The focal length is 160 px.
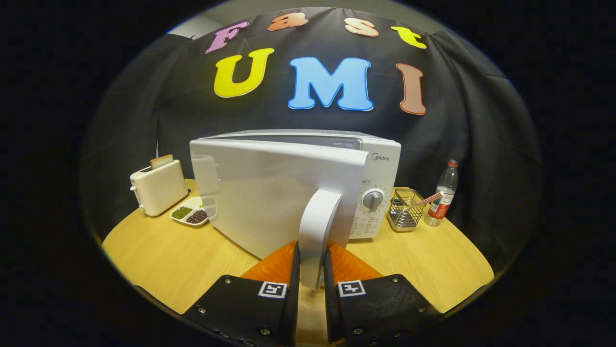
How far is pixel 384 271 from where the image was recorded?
8.58 inches

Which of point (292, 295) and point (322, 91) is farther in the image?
point (322, 91)

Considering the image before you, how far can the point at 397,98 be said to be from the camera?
1.652 feet

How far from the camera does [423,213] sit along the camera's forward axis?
0.39 m

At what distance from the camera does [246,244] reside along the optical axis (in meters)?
0.23

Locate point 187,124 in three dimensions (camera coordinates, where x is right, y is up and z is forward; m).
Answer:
(-0.643, 0.327, 0.567)

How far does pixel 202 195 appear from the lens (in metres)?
0.26

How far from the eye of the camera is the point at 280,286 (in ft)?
0.22

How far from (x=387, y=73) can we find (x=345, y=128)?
36.0 cm

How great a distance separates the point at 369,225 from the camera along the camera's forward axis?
294 mm

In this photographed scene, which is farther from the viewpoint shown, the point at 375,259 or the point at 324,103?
the point at 324,103

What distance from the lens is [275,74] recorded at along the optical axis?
518 mm

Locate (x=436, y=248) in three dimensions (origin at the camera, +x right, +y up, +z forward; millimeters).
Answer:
(285, -181, 243)

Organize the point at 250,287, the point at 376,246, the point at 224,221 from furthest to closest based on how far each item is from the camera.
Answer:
the point at 376,246 → the point at 224,221 → the point at 250,287

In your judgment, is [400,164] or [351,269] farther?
[400,164]

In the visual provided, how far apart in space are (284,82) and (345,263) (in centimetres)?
70.7

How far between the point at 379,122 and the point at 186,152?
3.065 feet

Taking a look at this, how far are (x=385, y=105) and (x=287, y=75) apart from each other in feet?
1.42

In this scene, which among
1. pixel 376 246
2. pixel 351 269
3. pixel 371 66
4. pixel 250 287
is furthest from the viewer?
pixel 371 66

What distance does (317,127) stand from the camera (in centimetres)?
60.4

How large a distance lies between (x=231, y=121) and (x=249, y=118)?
9.2cm

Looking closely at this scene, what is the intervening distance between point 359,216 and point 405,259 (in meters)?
0.15

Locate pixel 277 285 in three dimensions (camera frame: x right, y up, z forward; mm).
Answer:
(-19, -66, 66)
